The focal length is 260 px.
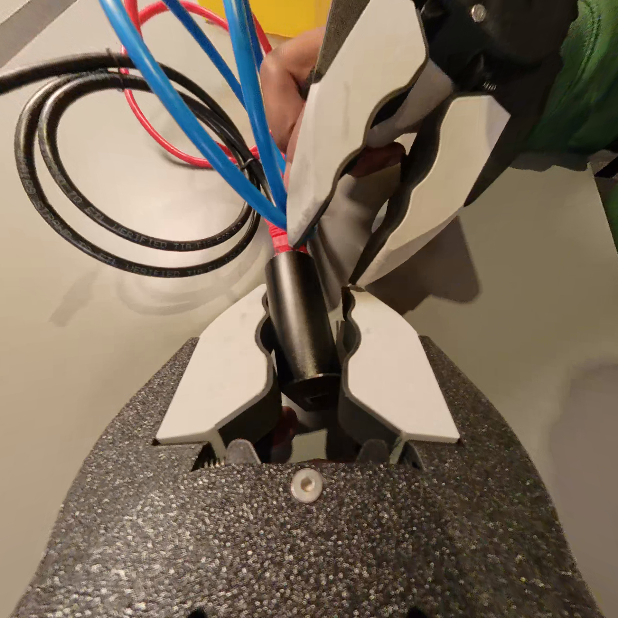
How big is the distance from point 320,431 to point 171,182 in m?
0.217

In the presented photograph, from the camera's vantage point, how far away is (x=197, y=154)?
22.2cm

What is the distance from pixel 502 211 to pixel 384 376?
219 mm

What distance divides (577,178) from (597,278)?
0.346 feet

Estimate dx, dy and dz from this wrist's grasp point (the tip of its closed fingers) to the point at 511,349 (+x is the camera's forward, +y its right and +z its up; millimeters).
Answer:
(27, 134, -37)

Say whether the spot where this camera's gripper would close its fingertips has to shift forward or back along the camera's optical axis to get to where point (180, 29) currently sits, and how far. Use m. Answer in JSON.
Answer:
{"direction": "forward", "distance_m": 0.149}

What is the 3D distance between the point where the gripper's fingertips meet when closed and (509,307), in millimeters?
146

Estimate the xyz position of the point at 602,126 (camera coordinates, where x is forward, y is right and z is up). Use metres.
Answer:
(0.210, 0.237, 0.148)

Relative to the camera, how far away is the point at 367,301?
0.111 m

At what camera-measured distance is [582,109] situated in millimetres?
200

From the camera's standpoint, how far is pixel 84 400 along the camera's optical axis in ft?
0.482

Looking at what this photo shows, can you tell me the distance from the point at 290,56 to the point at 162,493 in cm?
17.5

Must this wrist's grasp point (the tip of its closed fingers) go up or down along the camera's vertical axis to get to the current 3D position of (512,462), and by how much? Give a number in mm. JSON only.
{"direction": "down", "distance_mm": 44}

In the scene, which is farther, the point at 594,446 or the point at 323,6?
the point at 323,6

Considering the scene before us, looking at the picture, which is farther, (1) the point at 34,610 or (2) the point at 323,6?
(2) the point at 323,6

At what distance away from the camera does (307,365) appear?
8.2cm

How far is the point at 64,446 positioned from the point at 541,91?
0.282 metres

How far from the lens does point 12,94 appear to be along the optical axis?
0.781 ft

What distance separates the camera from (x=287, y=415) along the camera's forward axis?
14.9cm

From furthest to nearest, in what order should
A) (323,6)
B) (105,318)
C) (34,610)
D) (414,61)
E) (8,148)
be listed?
1. (323,6)
2. (8,148)
3. (105,318)
4. (414,61)
5. (34,610)

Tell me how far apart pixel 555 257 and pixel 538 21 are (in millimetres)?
159

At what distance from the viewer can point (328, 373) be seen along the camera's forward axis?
3.20 inches

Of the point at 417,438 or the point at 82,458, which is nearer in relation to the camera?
the point at 417,438

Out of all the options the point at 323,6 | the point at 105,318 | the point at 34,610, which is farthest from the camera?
the point at 323,6

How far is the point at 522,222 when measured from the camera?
0.211 metres

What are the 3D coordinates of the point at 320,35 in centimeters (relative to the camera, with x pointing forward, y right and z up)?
(12.5, 0.5, 13.2)

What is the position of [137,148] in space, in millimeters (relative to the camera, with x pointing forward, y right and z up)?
(222, -146, 137)
